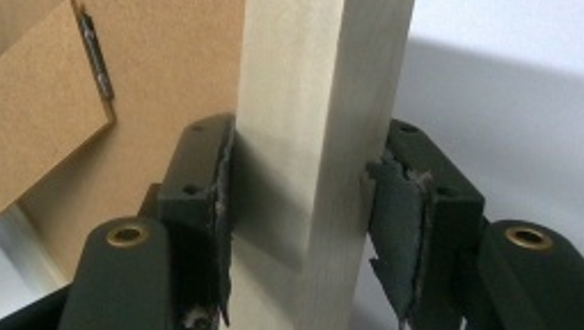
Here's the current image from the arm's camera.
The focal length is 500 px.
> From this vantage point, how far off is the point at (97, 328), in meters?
Maybe 0.053 m.
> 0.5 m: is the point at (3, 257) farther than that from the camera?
No.
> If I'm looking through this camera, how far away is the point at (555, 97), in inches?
Depth: 8.0 in.
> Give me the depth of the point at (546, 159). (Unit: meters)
0.190 m, roughly.
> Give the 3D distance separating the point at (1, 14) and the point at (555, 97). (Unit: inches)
Around 9.7 in, point to point.
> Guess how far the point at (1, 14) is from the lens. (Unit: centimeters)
That's 22.2 cm.
